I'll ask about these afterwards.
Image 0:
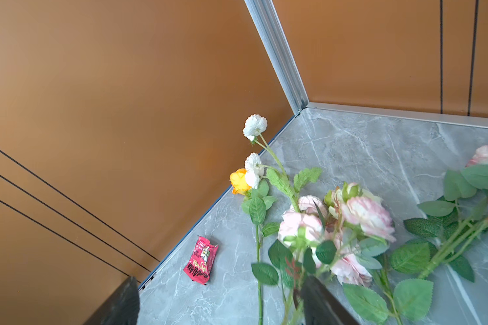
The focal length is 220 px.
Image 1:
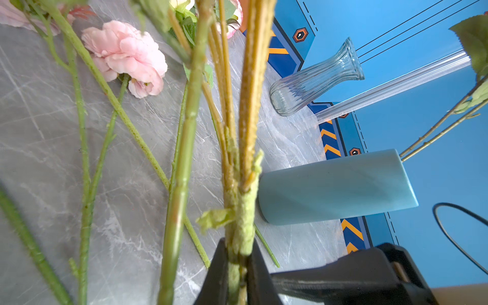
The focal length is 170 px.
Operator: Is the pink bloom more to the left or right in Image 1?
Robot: Left
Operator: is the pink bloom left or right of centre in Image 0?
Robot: Right
